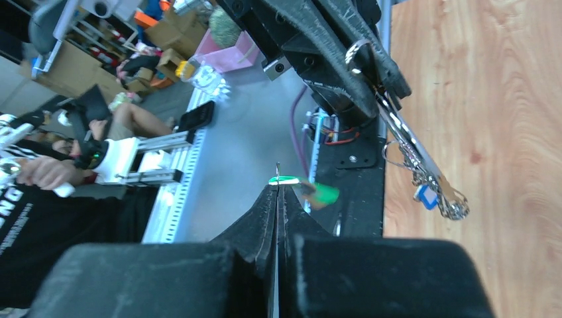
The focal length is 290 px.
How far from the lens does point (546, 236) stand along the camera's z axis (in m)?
0.301

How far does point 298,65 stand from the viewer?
17.2 centimetres

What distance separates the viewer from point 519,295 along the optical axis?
0.294 meters

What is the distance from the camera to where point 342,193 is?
0.456m

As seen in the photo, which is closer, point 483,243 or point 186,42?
point 483,243

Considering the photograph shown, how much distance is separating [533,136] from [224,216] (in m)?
0.511

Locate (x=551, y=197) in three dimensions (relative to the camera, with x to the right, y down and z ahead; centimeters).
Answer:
(30.2, 4.5, 31.1)

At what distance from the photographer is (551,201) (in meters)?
0.309

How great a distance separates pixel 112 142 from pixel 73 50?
122.43 inches

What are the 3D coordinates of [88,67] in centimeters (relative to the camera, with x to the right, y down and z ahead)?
(-219.0, -104.1, 325.1)

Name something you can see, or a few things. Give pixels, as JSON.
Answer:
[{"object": "blue-tagged key", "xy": [427, 195]}, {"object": "green-tagged key", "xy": [325, 193]}, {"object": "keyring", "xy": [358, 48]}]

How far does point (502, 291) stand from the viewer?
0.991ft

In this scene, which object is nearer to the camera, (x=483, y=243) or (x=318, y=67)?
(x=318, y=67)

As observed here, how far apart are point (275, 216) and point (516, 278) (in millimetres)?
342

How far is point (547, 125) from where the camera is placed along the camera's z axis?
13.35 inches

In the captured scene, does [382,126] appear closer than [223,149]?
Yes

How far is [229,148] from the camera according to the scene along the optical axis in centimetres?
67.4

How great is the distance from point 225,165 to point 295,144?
0.190 metres
